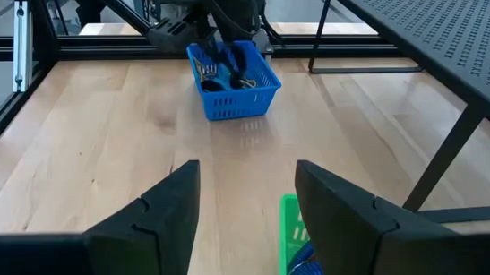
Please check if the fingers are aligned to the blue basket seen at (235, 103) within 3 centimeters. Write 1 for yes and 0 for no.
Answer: 0
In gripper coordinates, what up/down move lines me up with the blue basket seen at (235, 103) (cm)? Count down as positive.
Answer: +6.0
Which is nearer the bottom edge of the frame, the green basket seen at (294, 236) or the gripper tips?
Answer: the green basket seen at (294, 236)
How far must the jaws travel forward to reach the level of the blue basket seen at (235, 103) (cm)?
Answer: 29.1
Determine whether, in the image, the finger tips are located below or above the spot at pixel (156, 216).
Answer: above
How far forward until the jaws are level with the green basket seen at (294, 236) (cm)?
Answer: 12.3
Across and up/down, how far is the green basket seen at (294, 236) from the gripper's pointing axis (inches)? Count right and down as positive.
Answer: +2.2, +5.5
